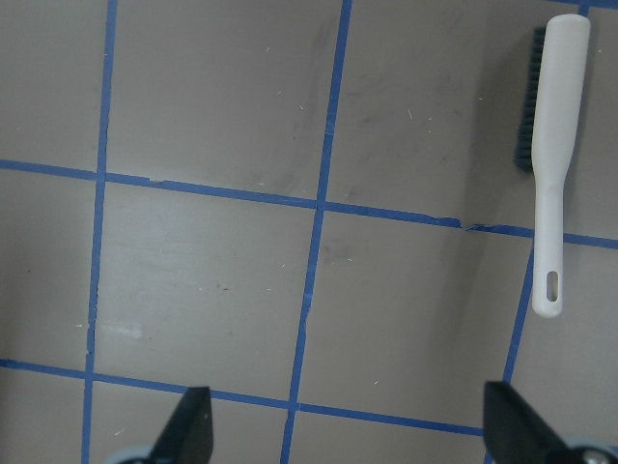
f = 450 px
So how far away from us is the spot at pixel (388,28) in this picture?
45.6 cm
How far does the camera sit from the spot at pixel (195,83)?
47.2 cm
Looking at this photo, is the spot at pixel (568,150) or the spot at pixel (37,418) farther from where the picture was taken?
the spot at pixel (37,418)
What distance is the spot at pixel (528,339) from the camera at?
50.3 cm
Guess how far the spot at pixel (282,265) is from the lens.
50.1 cm
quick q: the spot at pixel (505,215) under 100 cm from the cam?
yes
